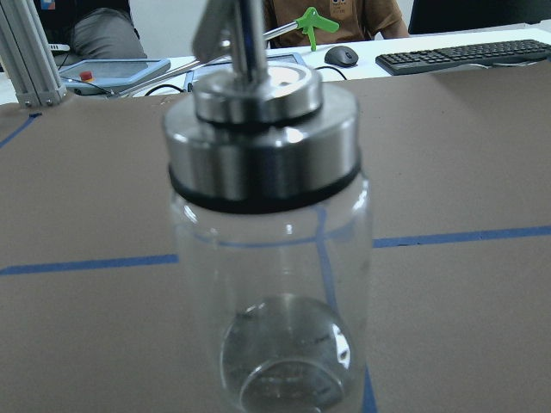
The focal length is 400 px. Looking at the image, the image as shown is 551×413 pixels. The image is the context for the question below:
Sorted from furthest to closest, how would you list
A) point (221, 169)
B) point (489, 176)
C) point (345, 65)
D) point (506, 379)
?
point (345, 65)
point (489, 176)
point (506, 379)
point (221, 169)

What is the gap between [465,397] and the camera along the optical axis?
0.203 meters

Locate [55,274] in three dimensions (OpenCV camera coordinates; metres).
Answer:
(-0.168, 0.053, 0.302)

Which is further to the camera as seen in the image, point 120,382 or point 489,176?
point 489,176

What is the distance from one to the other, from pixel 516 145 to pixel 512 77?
24.7cm

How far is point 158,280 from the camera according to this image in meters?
0.289

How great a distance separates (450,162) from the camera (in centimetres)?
40.2

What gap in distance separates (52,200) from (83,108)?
26.9 centimetres

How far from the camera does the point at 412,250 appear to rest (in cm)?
29.7

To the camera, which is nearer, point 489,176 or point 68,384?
point 68,384

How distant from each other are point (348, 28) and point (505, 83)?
3.140 feet

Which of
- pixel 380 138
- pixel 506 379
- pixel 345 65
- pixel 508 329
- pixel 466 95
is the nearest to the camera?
pixel 506 379

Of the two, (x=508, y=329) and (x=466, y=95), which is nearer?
(x=508, y=329)

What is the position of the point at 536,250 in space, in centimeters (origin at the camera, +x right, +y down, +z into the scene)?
(18.9, 3.3, 28.8)

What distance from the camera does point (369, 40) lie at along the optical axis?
4.946ft

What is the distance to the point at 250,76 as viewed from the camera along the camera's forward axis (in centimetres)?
11.6

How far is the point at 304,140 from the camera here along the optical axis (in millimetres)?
170

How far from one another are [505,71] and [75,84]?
92.4 cm

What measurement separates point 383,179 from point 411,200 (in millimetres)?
41

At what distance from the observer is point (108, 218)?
1.183ft

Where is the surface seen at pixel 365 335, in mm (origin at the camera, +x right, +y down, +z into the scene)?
(53, 78, 238)

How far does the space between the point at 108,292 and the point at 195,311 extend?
70mm

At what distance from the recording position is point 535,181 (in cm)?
36.3
